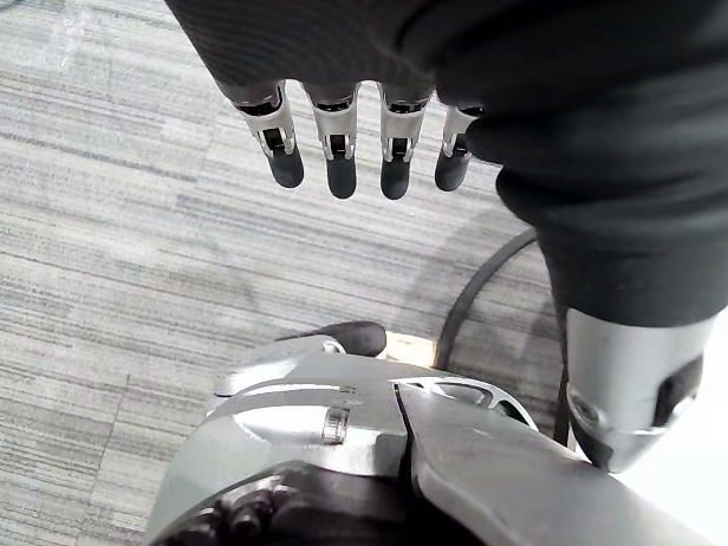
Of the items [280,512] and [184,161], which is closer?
[280,512]

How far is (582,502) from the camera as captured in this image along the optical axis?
2.96 inches

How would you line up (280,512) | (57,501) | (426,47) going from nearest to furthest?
(426,47) → (280,512) → (57,501)

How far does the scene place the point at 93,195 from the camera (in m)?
0.629

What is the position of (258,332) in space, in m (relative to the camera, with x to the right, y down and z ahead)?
(-0.172, 0.098, 0.590)

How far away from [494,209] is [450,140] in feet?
1.813

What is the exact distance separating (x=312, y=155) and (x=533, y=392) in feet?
1.874

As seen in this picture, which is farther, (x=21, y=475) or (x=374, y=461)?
(x=21, y=475)

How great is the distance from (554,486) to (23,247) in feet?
2.659

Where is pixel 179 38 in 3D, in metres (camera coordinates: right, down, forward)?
(-0.341, -0.434, 0.687)

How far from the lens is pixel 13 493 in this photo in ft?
1.759

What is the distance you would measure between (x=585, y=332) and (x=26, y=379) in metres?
0.771

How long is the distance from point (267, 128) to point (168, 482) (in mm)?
135

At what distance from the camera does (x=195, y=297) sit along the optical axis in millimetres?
597

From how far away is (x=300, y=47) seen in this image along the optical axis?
0.265 feet

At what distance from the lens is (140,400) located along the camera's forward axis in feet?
1.851

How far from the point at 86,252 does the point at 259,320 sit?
30.6cm

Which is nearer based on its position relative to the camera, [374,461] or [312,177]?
[374,461]

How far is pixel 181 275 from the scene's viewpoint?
0.604 m

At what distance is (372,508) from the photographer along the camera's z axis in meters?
0.094

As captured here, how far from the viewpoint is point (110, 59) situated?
67.7cm

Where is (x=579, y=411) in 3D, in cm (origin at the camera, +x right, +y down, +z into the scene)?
(5.1, 3.3, 8.1)

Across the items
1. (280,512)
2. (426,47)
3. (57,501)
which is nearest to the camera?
(426,47)
